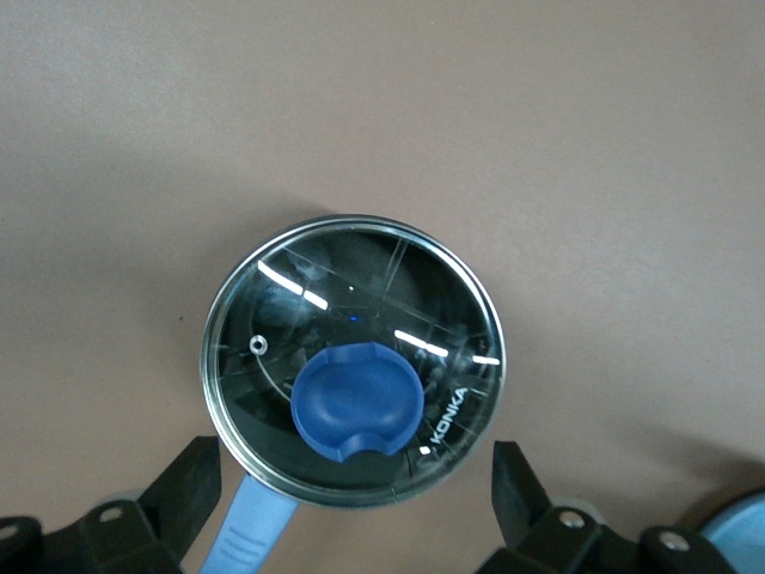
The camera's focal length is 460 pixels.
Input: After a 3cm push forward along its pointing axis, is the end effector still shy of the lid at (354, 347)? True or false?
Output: true
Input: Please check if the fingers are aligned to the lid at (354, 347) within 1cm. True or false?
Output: false
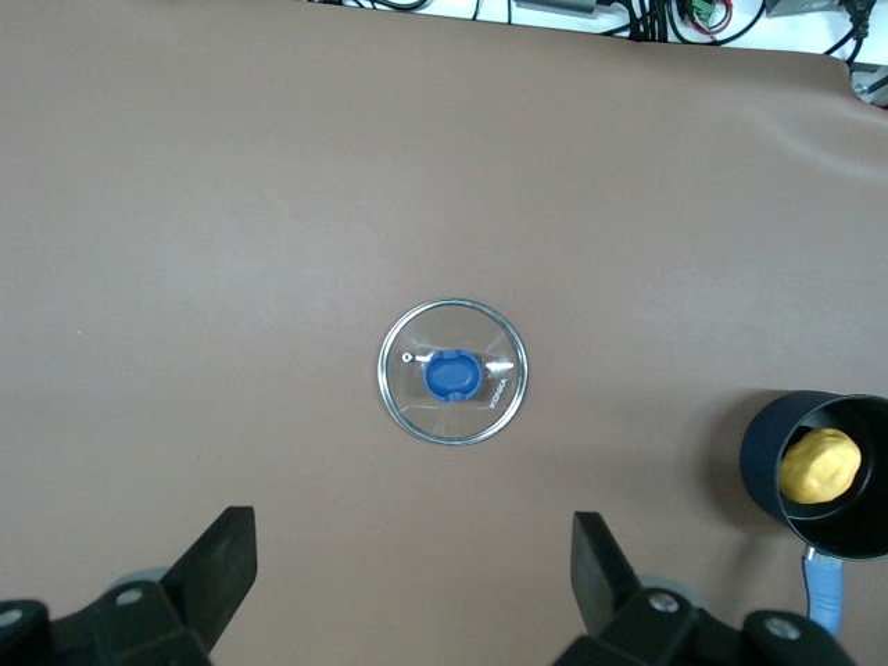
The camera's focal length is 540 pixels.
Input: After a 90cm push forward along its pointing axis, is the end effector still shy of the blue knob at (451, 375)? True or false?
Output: false
